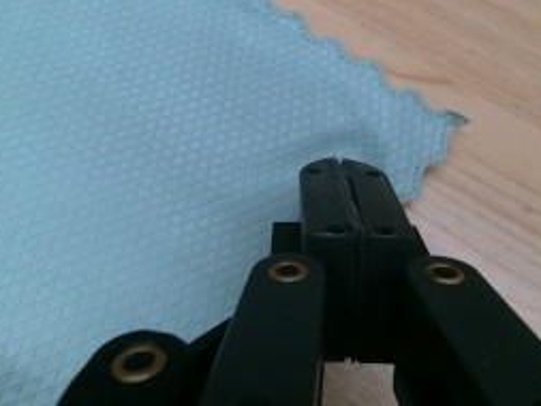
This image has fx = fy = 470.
Is it more than 30 centimetres from the camera to the cloth @ (63,120)? Write 1 for yes and 0 for no. 0
camera to pixel (169,289) distance pls 10.7 centimetres
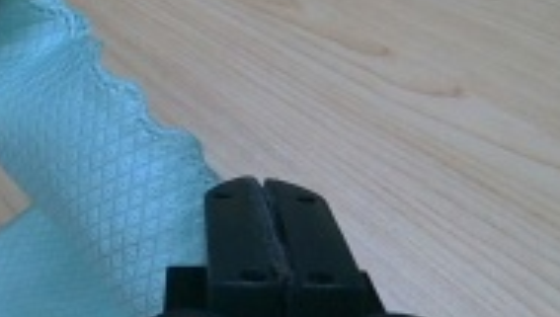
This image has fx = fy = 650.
Is it more than 9 centimetres from the camera to the cloth @ (69,214)? Write 1 for yes and 0 for no. 1
camera to pixel (125,170) distance pls 11.0 centimetres
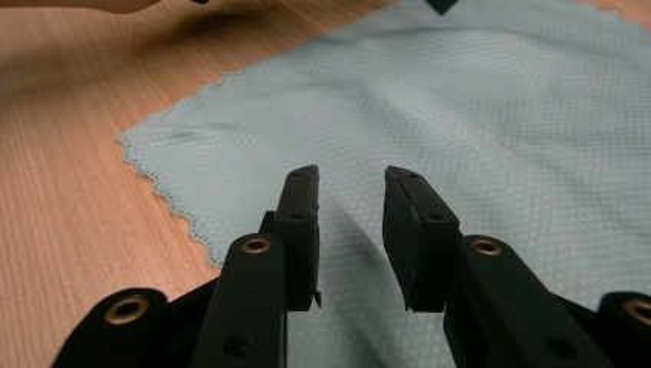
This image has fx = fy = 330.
Is it more than 9.1 centimetres from the camera to the cloth @ (461,98)? Write 1 for yes and 0 for no. 1
camera to pixel (143,121) distance pls 16.2 centimetres
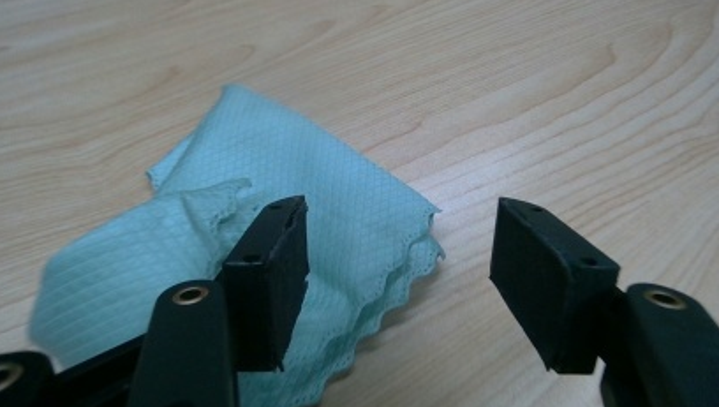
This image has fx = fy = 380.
Is it more than 20 centimetres from the camera to pixel (13,312)? Write 1 for yes and 0 for no. 0
camera to pixel (44,118) distance pls 18.0 centimetres
